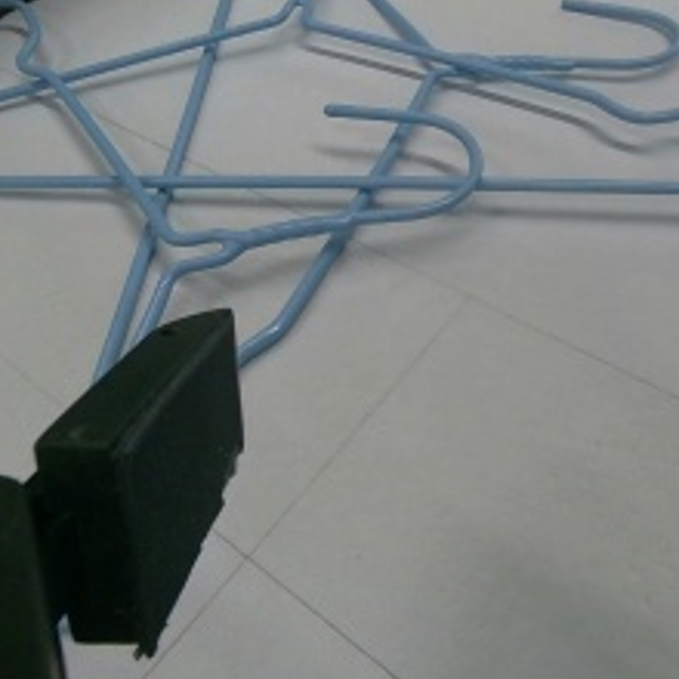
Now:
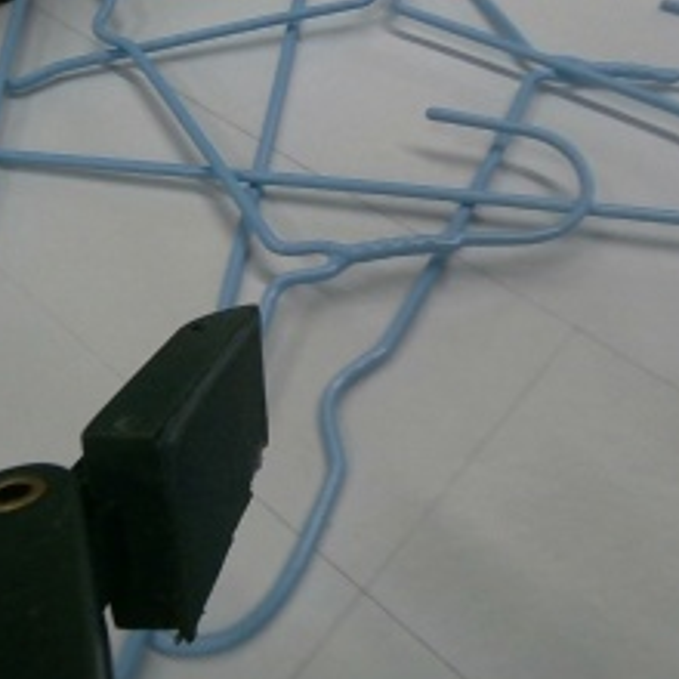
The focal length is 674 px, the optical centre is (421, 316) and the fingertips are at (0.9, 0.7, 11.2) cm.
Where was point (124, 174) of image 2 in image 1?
[38, 190]
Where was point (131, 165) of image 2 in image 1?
[44, 180]
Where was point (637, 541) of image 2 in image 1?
[526, 492]
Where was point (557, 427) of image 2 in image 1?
[447, 388]
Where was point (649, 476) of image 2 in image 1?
[540, 429]
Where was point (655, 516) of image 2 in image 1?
[545, 467]
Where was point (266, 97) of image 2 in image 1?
[181, 112]
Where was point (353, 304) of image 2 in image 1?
[253, 290]
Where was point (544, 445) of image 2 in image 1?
[435, 407]
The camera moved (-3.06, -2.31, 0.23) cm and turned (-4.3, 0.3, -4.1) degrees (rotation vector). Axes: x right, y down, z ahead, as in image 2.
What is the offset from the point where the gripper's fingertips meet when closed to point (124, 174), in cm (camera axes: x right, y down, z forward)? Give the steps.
Same point in image 1: (38, 190)
Lens distortion: small
Corrected for the turn = (38, 190) rotated by (4.3, -0.3, 4.1) degrees = (38, 108)
Disparity in x = 38 − 124 = -86 px
Pixels from centre = 38 − 421 = -383 px
Depth = (focal length × move right − pixels from centre × move ahead) / disparity = (674 × (-3.06) − (-383) × 0.23) / (-86) = (-2062.44 − (-88.09)) / (-86) = -1974.35 / (-86) = 23.0 cm
Right of the camera = (x − centre x) × depth / focal length = (124 − 421) × 23.0 / 674 = -10.1 cm
Down from the camera = (y − centre y) × depth / focal length = (174 − 316) × 23.0 / 674 = -4.8 cm
From the fingertips = (right, down, depth) − fingertips = (-10.1, -4.8, 23.0) − (0.9, 0.7, 11.2) = (-11.0, -5.5, 11.8) cm
Would the fingertips close on that exact spot? no
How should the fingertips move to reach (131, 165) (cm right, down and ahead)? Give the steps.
Same point in image 1: (44, 180)
Lens distortion: small
Corrected for the turn = (44, 180) rotated by (4.3, -0.3, 4.1) degrees = (45, 98)
Disparity in x = 45 − 131 = -86 px
Pixels from centre = 45 − 421 = -376 px
Depth = (focal length × move right − pixels from centre × move ahead) / disparity = (674 × (-3.06) − (-376) × 0.23) / (-86) = (-2062.44 − (-86.48)) / (-86) = -1975.96 / (-86) = 23.0 cm
Right of the camera = (x − centre x) × depth / focal length = (131 − 421) × 23.0 / 674 = -9.9 cm
Down from the camera = (y − centre y) × depth / focal length = (165 − 316) × 23.0 / 674 = -5.2 cm
From the fingertips = (right, down, depth) − fingertips = (-9.9, -5.2, 23.0) − (0.9, 0.7, 11.2) = (-10.8, -5.9, 11.8) cm
Would the fingertips close on that exact spot? no
